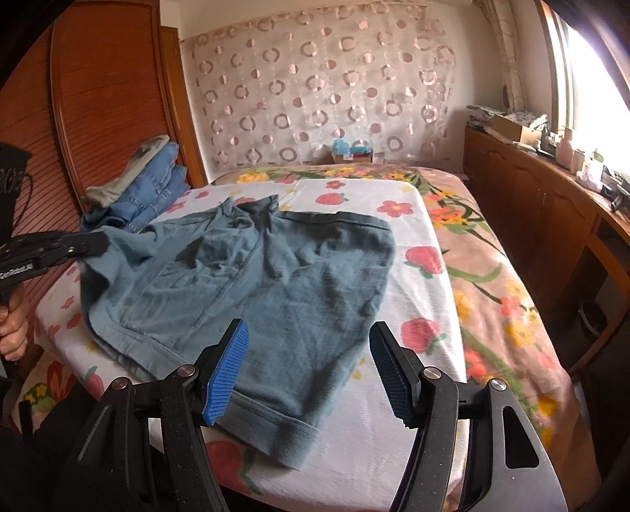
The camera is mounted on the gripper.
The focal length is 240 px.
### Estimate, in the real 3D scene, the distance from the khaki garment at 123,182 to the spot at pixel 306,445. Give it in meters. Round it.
0.51

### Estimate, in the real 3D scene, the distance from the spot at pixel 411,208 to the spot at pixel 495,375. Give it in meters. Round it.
0.37

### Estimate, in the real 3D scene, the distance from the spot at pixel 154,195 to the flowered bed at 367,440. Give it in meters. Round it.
0.53

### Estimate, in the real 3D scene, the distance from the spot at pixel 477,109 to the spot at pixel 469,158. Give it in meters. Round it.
0.45

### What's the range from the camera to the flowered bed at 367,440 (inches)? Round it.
5

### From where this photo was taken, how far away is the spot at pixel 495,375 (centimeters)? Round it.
33

